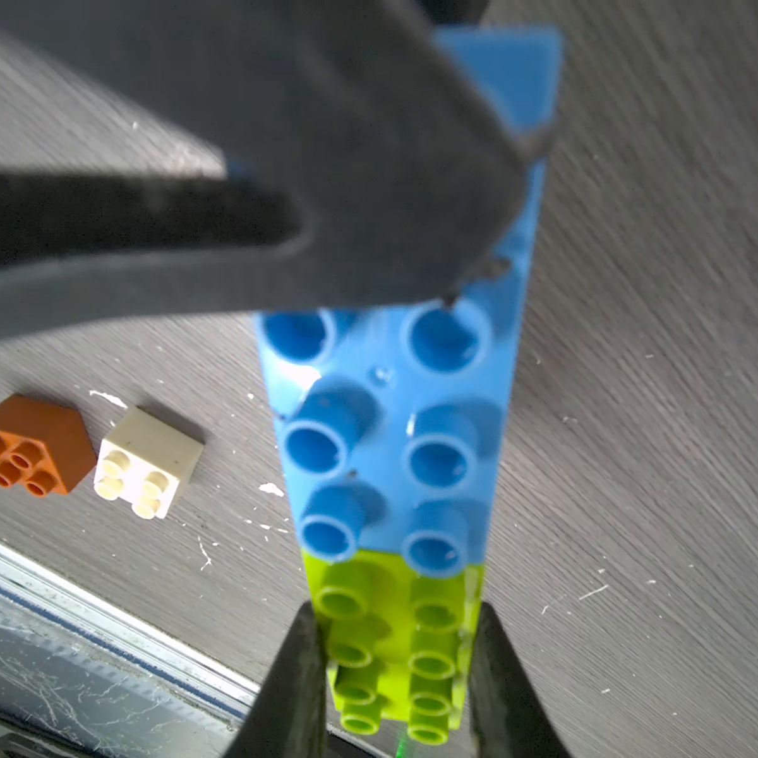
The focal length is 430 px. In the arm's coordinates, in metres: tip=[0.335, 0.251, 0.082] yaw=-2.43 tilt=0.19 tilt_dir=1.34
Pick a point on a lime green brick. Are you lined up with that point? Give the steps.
Lime green brick: at (397, 631)
Where the gripper would land: (441, 626)
Gap right in the image ~ -0.009 m
Gap up in the image ~ 0.011 m
Image right, in the arm's axes = (cos(yaw), sin(yaw)) = (cos(-2.43), sin(-2.43)) = (-0.757, -0.653)
Image up, in the arm's axes = (-sin(yaw), cos(yaw)) = (0.653, -0.757)
Move = gap right * image right + gap up * image up = -0.009 * (-0.757, -0.653) + 0.011 * (0.653, -0.757) = (0.014, -0.002) m
Goal = tip + move = (0.335, 0.251) + (0.014, -0.002) = (0.349, 0.249) m
Distance to move = sqrt(0.014**2 + (-0.002)**2) = 0.014 m
Lined up (within 0.02 m)? 0.014 < 0.02, so yes
